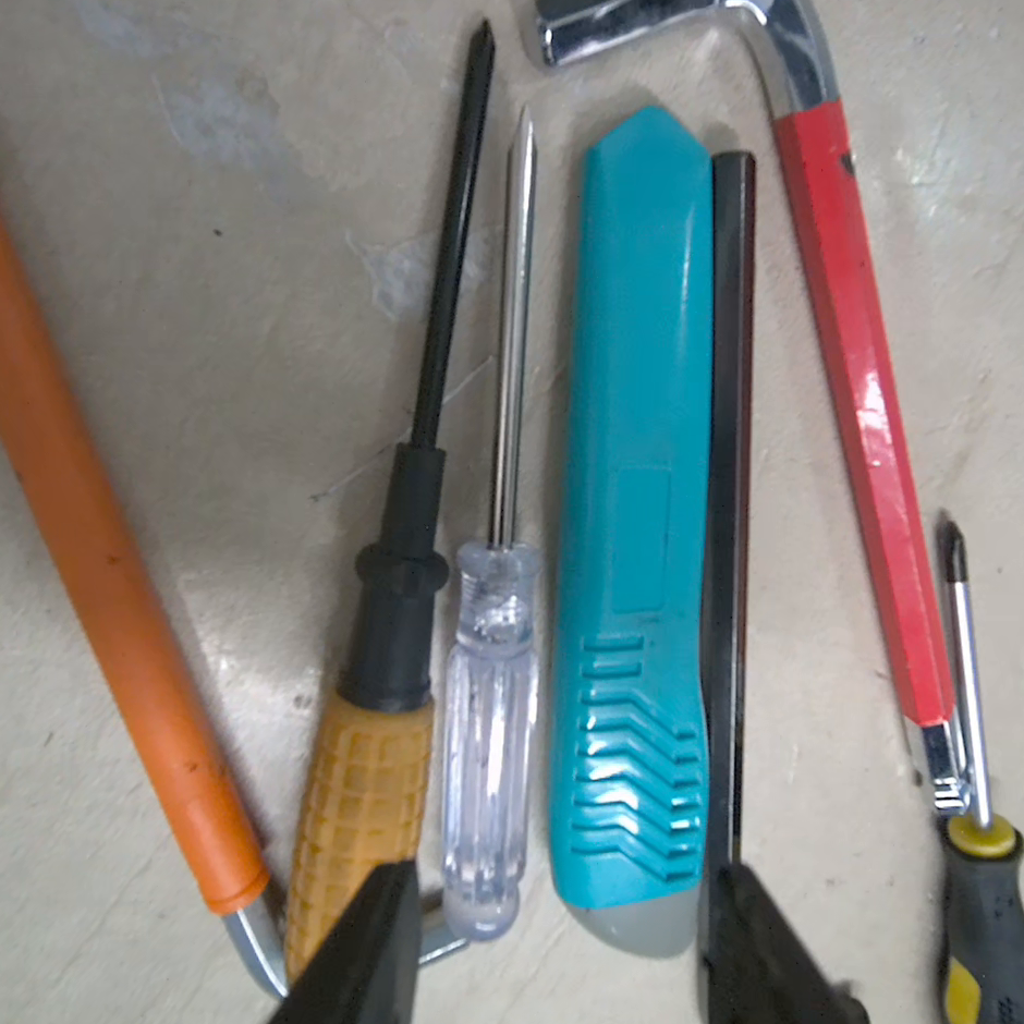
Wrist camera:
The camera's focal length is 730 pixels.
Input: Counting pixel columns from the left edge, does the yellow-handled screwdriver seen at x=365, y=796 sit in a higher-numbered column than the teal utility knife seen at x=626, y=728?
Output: no
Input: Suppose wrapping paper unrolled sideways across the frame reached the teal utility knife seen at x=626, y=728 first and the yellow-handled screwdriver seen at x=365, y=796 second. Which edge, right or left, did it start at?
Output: right
